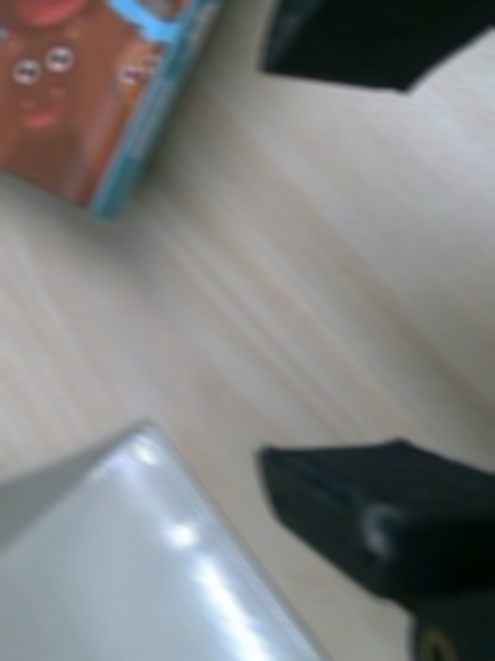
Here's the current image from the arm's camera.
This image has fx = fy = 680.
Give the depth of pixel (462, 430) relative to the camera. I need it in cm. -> 15.9cm
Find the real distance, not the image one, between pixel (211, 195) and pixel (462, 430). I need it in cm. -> 9.1cm
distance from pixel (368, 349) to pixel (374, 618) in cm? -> 6.4cm
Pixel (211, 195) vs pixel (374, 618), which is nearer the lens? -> Pixel (374, 618)
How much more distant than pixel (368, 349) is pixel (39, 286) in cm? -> 3.5cm
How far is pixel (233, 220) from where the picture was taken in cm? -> 18.5cm
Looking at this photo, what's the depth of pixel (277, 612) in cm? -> 16.9cm
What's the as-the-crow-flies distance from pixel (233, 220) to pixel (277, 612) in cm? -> 10.2cm
